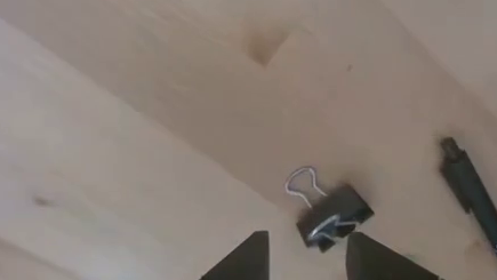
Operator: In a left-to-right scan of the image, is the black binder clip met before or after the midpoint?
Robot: after
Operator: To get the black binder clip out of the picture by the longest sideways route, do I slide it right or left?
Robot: left
